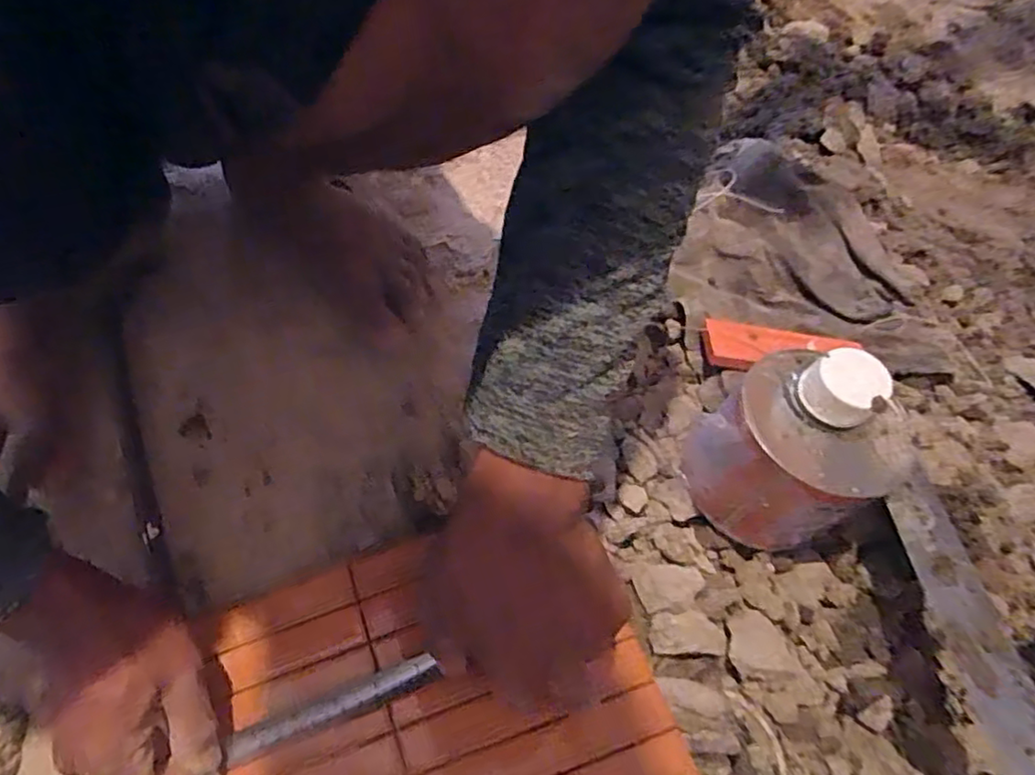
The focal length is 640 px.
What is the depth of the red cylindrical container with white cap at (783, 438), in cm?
40.7
